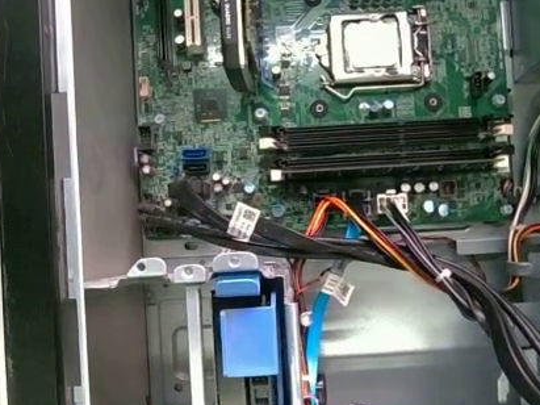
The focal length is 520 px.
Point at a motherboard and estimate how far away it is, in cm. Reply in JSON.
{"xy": [318, 58], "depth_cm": 34.1}
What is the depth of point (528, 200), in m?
0.330
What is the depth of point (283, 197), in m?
0.338
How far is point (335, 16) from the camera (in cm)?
34.0
